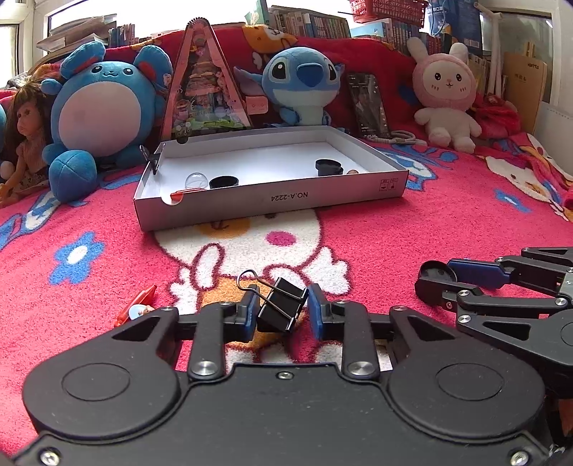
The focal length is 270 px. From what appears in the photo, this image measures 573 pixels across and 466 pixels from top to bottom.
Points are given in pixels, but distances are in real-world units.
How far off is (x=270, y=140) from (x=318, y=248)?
0.286 meters

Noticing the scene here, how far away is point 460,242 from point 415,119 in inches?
17.42

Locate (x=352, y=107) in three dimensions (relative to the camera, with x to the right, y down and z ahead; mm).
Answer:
(151, -263, 543)

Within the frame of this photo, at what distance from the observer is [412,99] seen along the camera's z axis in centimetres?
56.7

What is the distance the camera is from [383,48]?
1.622 feet

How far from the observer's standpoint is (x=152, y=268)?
0.641 ft

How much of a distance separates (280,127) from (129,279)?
0.356m

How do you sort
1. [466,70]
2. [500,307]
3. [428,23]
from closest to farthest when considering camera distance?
[500,307]
[466,70]
[428,23]

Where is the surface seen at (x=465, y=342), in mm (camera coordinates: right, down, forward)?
(54, 35, 61)

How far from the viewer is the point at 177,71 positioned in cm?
36.2

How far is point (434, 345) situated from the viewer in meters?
0.064

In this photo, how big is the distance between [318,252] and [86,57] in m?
0.470

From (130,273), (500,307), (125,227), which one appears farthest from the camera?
(125,227)

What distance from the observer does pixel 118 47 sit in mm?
345

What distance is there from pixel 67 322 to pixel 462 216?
1.319 feet

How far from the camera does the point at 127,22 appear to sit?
0.503 meters

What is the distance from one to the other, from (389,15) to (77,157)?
75.3cm

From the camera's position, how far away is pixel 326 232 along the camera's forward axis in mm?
243

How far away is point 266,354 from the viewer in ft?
0.456

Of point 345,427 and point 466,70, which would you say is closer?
point 345,427

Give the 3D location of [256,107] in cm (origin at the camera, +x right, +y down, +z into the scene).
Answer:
(-5.3, -21.7, 45.7)

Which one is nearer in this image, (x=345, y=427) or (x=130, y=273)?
(x=345, y=427)

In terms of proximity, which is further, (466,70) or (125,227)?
(466,70)
